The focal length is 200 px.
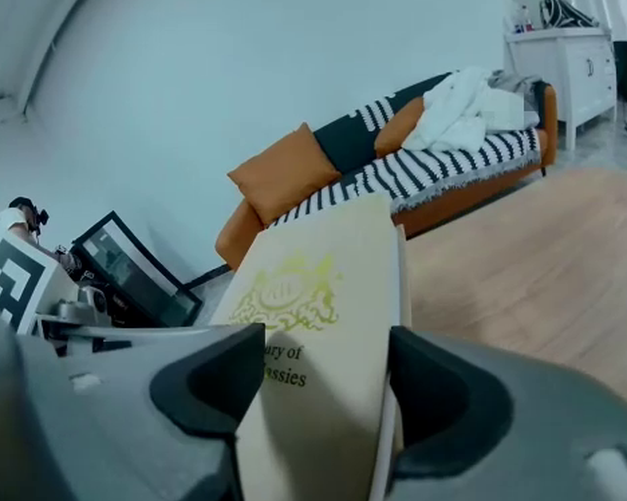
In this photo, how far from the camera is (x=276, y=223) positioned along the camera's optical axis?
40.53 inches

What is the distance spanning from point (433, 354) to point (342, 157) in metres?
1.178

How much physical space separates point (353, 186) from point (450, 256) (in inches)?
24.51

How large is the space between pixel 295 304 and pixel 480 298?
0.962 feet

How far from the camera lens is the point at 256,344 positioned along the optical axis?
0.280 feet

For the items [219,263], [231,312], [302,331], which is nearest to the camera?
[302,331]

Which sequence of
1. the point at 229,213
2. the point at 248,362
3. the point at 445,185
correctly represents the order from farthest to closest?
the point at 229,213 > the point at 445,185 > the point at 248,362

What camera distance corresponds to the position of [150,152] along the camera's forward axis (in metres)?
1.146

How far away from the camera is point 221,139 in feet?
3.687

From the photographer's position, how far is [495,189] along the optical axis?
60.0cm

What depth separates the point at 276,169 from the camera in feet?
3.244

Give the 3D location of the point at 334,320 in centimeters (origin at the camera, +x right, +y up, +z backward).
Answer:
(1.0, -3.3, -9.4)

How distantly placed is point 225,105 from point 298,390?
139.9cm

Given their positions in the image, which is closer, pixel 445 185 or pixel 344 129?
pixel 445 185

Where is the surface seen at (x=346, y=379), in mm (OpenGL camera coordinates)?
(13, -54, -78)

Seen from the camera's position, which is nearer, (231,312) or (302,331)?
(302,331)

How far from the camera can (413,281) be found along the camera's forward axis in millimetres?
333

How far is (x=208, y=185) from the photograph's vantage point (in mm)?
1319

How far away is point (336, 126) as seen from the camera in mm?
1014

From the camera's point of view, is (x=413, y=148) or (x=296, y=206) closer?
(x=413, y=148)

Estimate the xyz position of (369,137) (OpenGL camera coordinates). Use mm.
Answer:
(310, 636, -1004)

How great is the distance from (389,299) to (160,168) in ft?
5.690

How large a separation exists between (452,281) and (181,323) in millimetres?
1803
